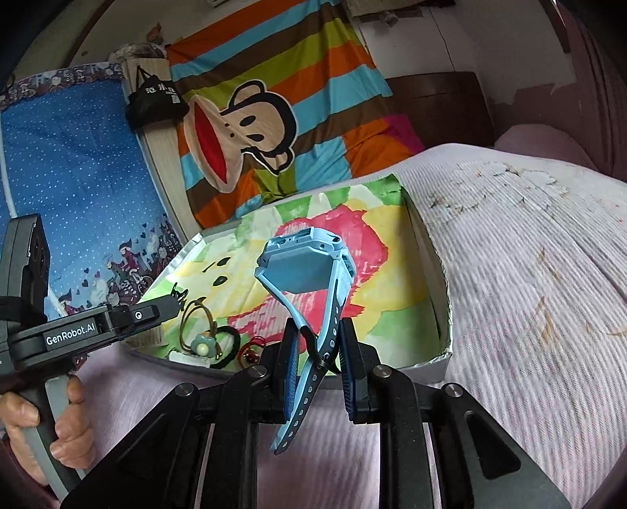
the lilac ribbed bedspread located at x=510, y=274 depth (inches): 5.5
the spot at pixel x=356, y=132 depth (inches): 43.7
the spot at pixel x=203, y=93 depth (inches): 44.2
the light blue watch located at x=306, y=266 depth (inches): 5.4
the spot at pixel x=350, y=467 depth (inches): 3.6
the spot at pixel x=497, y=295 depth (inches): 5.3
